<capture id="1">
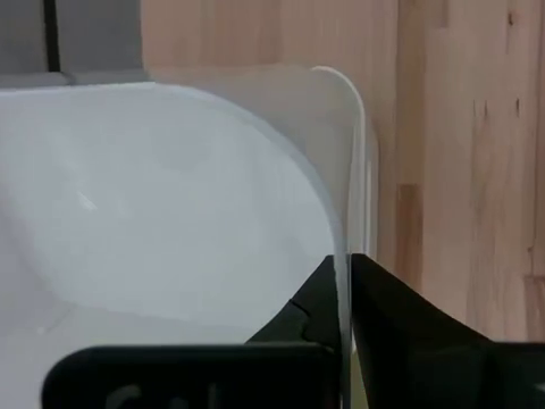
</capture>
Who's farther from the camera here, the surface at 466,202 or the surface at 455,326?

the surface at 466,202

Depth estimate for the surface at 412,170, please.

35.8 cm

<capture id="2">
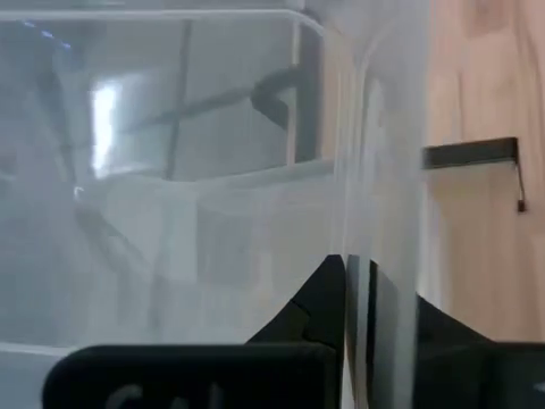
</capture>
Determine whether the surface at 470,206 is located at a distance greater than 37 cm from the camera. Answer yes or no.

no

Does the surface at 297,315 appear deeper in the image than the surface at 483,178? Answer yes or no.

no

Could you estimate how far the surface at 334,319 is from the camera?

6.7 cm

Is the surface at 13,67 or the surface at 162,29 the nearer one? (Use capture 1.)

the surface at 162,29

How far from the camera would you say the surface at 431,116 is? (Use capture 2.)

38.7 cm

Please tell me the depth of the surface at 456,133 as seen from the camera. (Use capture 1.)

33.8 cm

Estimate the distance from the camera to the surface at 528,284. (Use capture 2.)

30.1 cm

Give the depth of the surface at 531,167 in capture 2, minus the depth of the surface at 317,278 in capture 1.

22.9 cm

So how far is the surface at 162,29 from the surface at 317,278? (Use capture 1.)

25.9 cm

